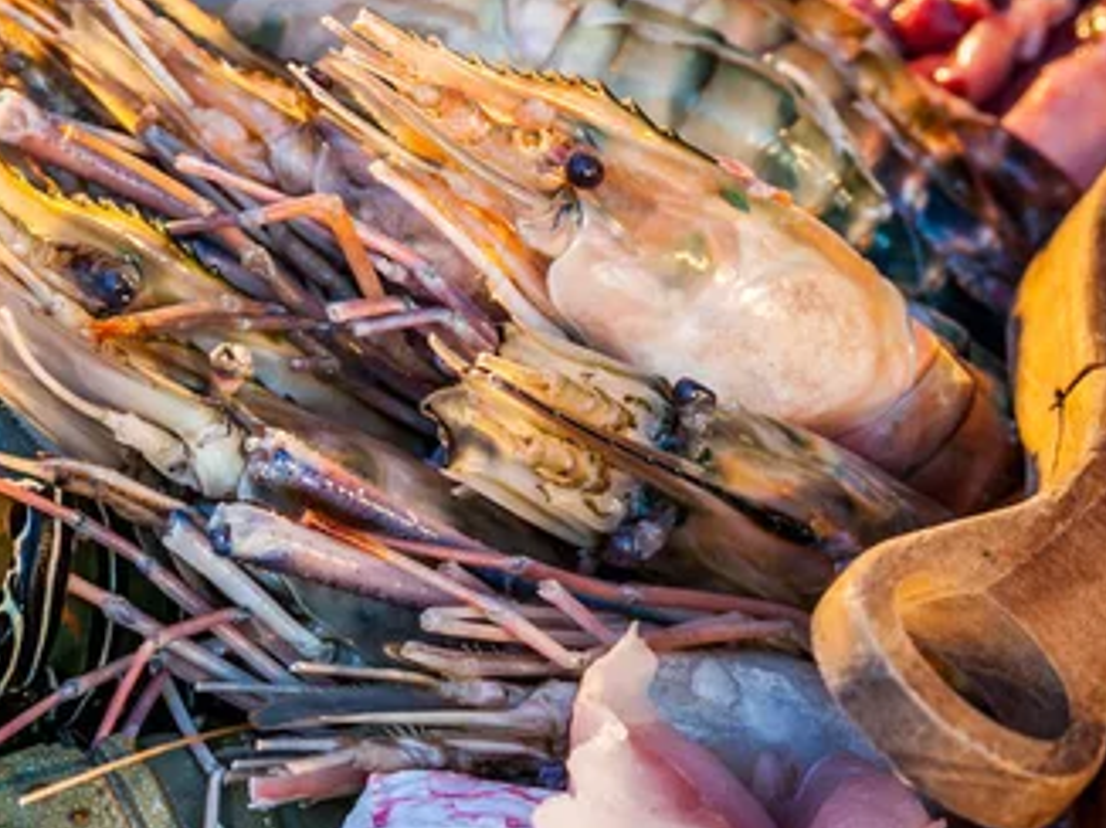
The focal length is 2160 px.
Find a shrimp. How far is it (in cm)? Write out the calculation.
Position in the image: (666, 259)
Edge pixels: (334, 55), (1012, 463)
Size in pixels = sqrt((1012 - 334)^2 + (463 - 55)^2) = 791 px
Actual size: about 11.5 cm
Depth = focal length * actual size / size in pixels = 2160 * 11.5 / 791 = 31.4 cm
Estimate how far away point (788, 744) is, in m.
0.308
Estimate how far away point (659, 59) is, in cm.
40.0
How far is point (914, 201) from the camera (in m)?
0.420
